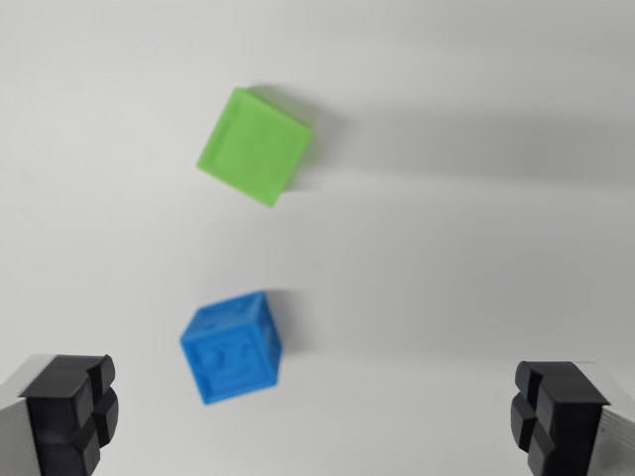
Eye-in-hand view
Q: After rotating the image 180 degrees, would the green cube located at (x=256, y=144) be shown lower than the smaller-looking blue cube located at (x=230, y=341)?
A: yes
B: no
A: A
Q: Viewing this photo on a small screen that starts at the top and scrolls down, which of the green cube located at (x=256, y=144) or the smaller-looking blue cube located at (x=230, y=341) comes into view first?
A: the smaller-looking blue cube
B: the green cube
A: B
